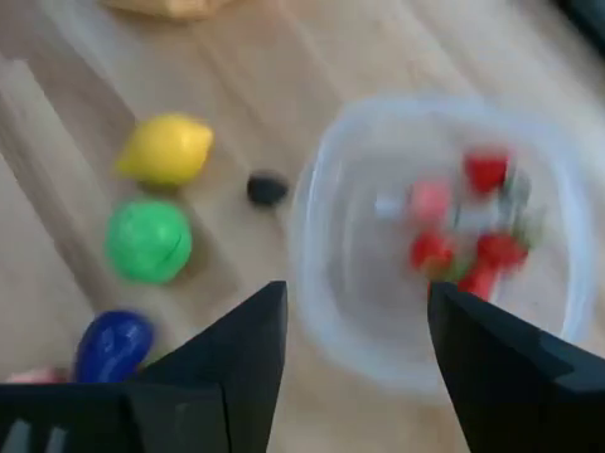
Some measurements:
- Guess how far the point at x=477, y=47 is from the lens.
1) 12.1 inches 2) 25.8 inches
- 1
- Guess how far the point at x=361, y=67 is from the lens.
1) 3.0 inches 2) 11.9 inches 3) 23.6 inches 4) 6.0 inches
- 2
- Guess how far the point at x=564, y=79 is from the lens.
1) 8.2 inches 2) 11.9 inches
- 2
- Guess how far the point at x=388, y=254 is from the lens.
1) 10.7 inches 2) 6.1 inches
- 1
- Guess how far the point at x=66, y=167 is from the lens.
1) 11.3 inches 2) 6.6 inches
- 1
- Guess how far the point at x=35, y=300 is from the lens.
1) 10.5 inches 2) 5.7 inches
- 1
